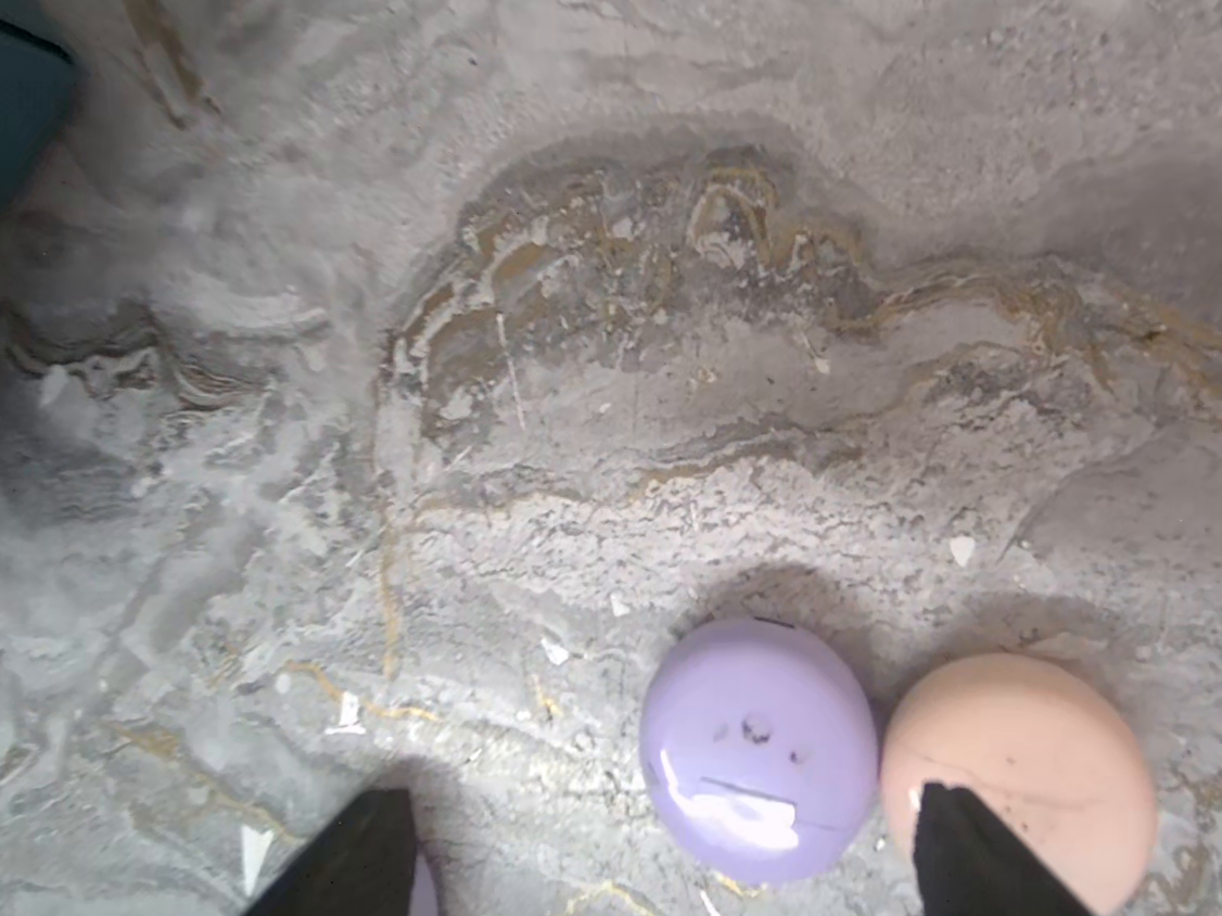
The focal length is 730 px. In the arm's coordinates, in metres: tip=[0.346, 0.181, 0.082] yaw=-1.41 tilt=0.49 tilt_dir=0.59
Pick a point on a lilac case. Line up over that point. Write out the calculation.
Lilac case: pixel (759, 749)
Going straight down, the gripper lands at: (731, 675)
Error right in the image: about 0.006 m
Error up in the image: about -0.012 m
Image right, in the arm's axes = (cos(yaw), sin(yaw)) = (cos(-1.41), sin(-1.41)) = (0.160, -0.987)
Image up, in the arm's axes = (-sin(yaw), cos(yaw)) = (0.987, 0.160)
Move = error right * image right + error up * image up = 0.006 * (0.160, -0.987) + (-0.012) * (0.987, 0.160) = (-0.011, -0.008) m
Target = tip + move = (0.346, 0.181) + (-0.011, -0.008) = (0.335, 0.173) m
Length of the move = sqrt((-0.011)^2 + (-0.008)^2) = 0.014 m
Already lined up (within 0.02 m)? 0.014 < 0.02, so yes
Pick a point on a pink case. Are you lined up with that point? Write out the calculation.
Pink case: pixel (1057, 760)
Going straight down, the gripper lands at: (731, 675)
Error right in the image: about 0.060 m
Error up in the image: about -0.009 m
Image right, in the arm's axes = (cos(yaw), sin(yaw)) = (cos(-1.41), sin(-1.41)) = (0.160, -0.987)
Image up, in the arm's axes = (-sin(yaw), cos(yaw)) = (0.987, 0.160)
Move = error right * image right + error up * image up = 0.060 * (0.160, -0.987) + (-0.009) * (0.987, 0.160) = (0.001, -0.061) m
Target = tip + move = (0.346, 0.181) + (0.001, -0.061) = (0.347, 0.120) m
Length of the move = sqrt(0.001^2 + (-0.061)^2) = 0.061 m
Lined up (within 0.02 m)? 0.061 >= 0.02, so no
